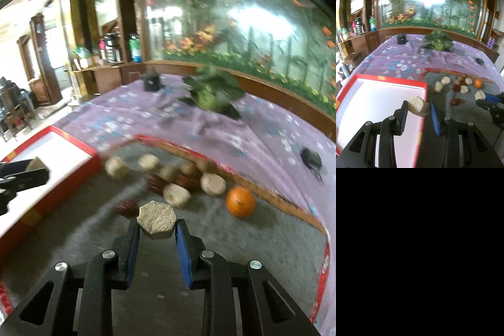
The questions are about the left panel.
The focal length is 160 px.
> What is the distance between the grey mat at (242,245) and the point at (251,174), measured point to point?
A: 19.4 centimeters
B: 11.3 centimeters
C: 6.5 centimeters
B
> Work out how far the grey mat at (242,245) is from the camera's viewpoint.
A: 23.7 centimeters
B: 9.5 centimeters
C: 15.0 centimeters
D: 6.0 centimeters
C
> Which sits further from the lens, the point at (63,255) or the point at (251,174)?
A: the point at (63,255)
B: the point at (251,174)
B
> How do the point at (229,255) and the point at (54,89) compare, which is closer to the camera?
A: the point at (54,89)
B: the point at (229,255)
B
